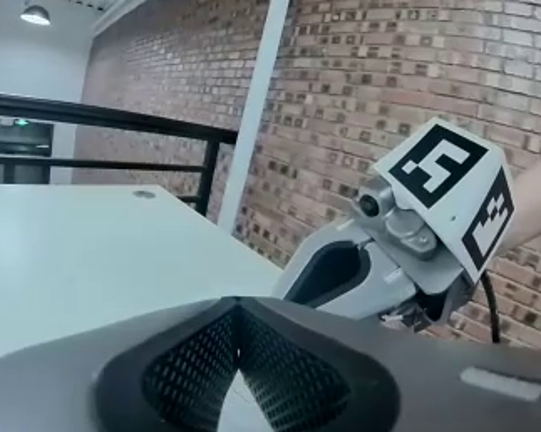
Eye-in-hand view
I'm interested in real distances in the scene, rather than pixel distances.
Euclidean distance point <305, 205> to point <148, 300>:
38.1 inches
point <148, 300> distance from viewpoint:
12.8 inches
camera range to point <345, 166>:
42.4 inches
